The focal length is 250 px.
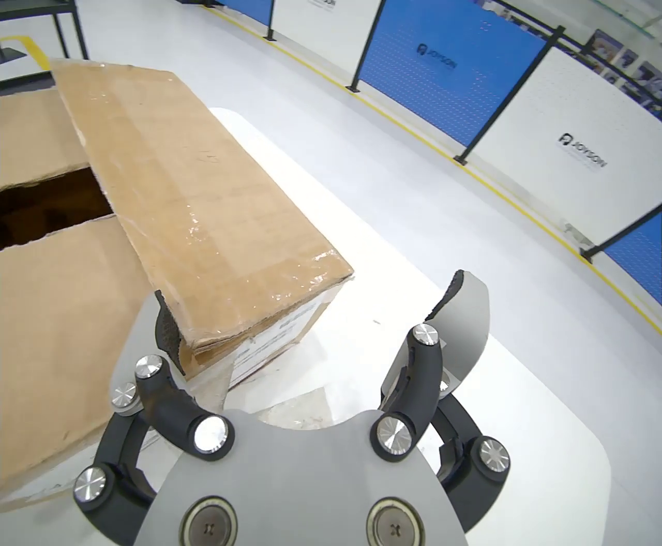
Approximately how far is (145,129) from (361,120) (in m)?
2.551

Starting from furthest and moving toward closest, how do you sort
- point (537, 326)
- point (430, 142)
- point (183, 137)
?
point (430, 142)
point (537, 326)
point (183, 137)

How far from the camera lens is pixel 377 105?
2.624 m

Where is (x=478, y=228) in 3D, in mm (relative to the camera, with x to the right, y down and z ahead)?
(1227, -282, 1825)

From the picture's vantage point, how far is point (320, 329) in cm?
32.5

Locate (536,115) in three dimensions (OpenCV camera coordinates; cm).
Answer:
(180.6, -123.7, 184.4)

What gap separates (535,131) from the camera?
1904 millimetres

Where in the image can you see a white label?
(290, 324)

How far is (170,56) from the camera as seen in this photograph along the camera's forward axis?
2059 millimetres

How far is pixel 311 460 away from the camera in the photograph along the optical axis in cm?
5.4

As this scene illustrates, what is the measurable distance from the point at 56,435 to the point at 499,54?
2933 mm

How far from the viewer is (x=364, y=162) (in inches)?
76.22

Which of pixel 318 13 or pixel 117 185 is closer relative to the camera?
pixel 117 185

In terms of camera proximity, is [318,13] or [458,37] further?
[318,13]

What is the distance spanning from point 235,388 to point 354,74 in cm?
329.5

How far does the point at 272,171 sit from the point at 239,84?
2.216 m

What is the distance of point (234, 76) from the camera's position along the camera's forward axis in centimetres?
216.8

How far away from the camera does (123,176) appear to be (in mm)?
170
